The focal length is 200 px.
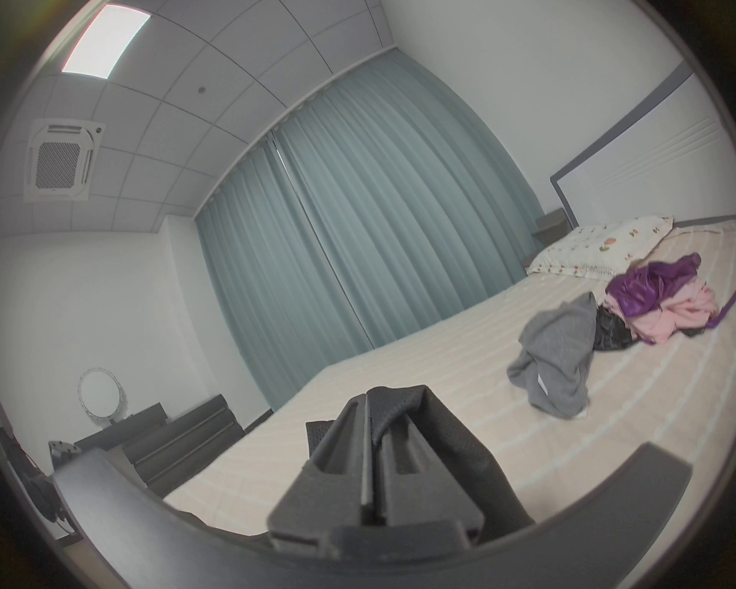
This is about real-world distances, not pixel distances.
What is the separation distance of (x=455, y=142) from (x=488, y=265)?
3.273 ft

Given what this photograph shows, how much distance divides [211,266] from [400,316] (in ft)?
7.855

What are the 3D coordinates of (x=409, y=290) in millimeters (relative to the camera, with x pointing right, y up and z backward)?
(322, 34, -1481)

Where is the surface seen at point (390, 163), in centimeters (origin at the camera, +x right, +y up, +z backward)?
(18.1, 104.3, -140.0)

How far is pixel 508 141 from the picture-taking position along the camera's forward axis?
3.369 feet

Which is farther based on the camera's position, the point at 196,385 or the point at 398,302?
the point at 196,385

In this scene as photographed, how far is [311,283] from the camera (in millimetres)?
1718

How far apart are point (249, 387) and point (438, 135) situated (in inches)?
125.11

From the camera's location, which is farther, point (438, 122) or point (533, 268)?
point (438, 122)

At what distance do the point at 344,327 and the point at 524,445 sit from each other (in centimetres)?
153.1

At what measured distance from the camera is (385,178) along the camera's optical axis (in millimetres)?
1427

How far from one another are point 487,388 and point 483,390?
1.1 cm

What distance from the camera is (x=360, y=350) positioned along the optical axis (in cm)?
165.5

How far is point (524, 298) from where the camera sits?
72.9 cm

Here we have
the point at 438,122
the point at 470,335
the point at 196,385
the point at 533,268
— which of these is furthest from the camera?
the point at 196,385

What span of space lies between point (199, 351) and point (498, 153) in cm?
338.3

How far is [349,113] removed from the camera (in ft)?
4.696

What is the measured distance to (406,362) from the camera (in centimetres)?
80.7

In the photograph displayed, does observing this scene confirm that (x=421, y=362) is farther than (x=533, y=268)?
No

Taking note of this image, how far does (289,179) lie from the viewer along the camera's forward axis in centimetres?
167.0

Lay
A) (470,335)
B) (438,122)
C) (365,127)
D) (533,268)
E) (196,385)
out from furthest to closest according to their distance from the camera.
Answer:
(196,385)
(365,127)
(438,122)
(533,268)
(470,335)

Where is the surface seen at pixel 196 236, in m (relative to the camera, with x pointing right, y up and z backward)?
(-2.348, 0.799, -2.147)

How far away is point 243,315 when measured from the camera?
6.653 ft
